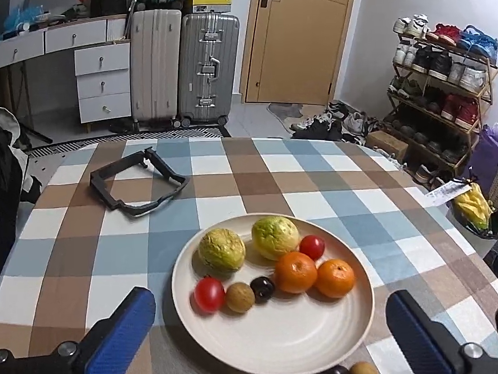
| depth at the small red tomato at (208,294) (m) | 0.235 |
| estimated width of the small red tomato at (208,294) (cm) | 2.8 |
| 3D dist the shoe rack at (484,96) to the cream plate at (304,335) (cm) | 165.1 |
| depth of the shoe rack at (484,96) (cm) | 111.9 |
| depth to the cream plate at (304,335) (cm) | 24.0 |
